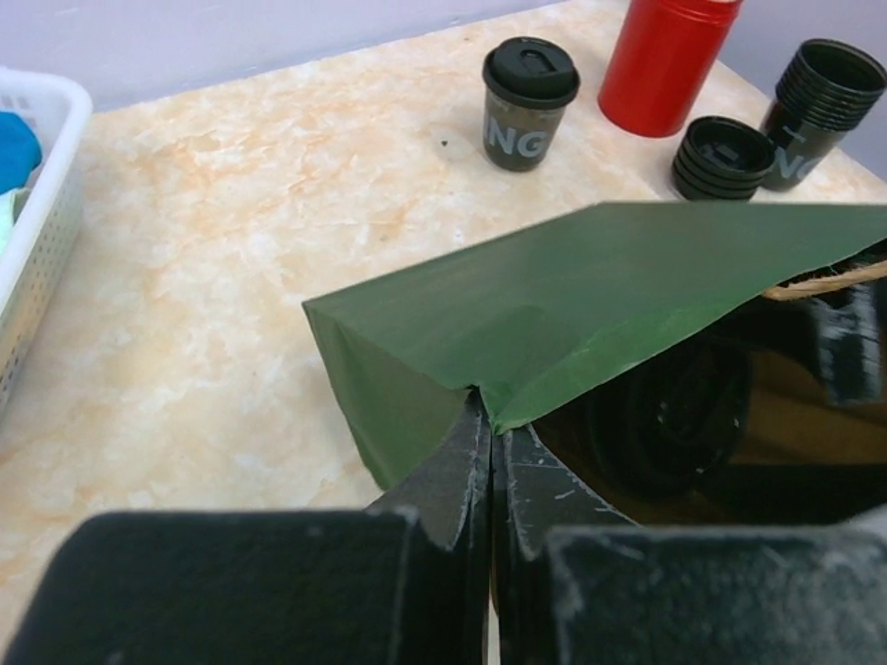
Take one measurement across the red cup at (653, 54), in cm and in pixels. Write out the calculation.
Actual size: about 10.0 cm
Endpoints: (616, 42), (707, 73)
Size in pixels = sqrt((707 - 616)^2 + (73 - 42)^2) = 96 px
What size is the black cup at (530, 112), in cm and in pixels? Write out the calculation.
Actual size: about 11.8 cm
Endpoints: (529, 170), (532, 38)
Size in pixels = sqrt((532 - 529)^2 + (170 - 38)^2) = 132 px
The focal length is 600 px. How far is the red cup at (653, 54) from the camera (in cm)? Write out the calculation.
Distance = focal length * actual size / size in pixels = 600 * 10.0 / 96 = 62.5 cm
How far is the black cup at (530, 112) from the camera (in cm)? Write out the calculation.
Distance = focal length * actual size / size in pixels = 600 * 11.8 / 132 = 53.6 cm
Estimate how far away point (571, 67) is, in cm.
52.7
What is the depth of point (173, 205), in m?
0.51
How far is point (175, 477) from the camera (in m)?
0.38
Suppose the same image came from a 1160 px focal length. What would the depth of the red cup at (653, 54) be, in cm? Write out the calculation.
Distance = focal length * actual size / size in pixels = 1160 * 10.0 / 96 = 120.8 cm
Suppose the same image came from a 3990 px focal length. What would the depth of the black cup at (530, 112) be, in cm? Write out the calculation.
Distance = focal length * actual size / size in pixels = 3990 * 11.8 / 132 = 356.7 cm
